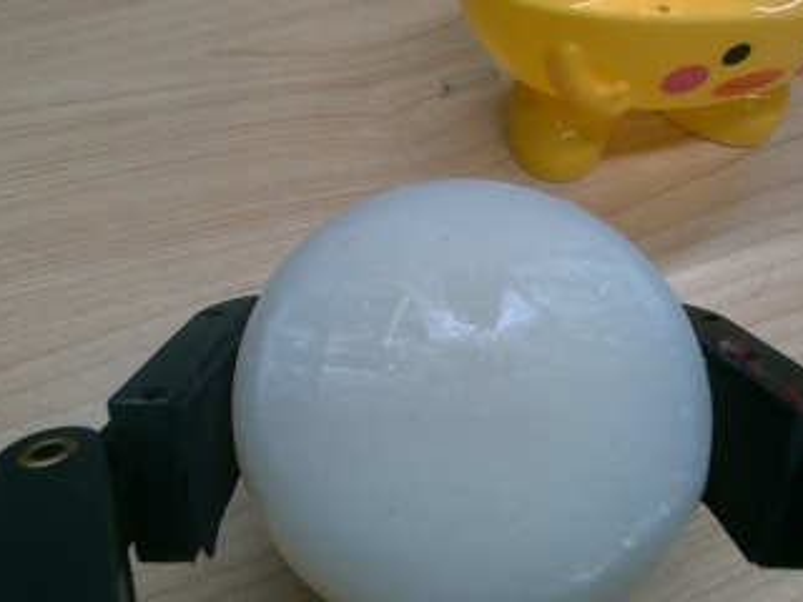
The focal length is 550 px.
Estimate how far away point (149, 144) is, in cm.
16.9
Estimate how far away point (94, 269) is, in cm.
14.7
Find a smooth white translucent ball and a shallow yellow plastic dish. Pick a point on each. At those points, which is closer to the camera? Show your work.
Smooth white translucent ball: pixel (470, 402), depth ≈ 6.7 cm
Shallow yellow plastic dish: pixel (696, 58), depth ≈ 11.9 cm
Comparison: 6.7 < 11.9
Answer: smooth white translucent ball
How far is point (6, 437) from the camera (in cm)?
12.5
